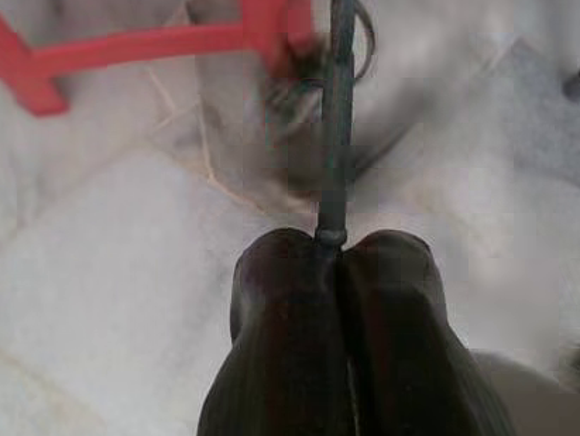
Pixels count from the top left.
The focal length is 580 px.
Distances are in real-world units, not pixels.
distance pixel (247, 260) to pixel (199, 247)	54.2cm
pixel (488, 4) → pixel (569, 17) length	9.2cm
depth to pixel (112, 198)	63.4cm
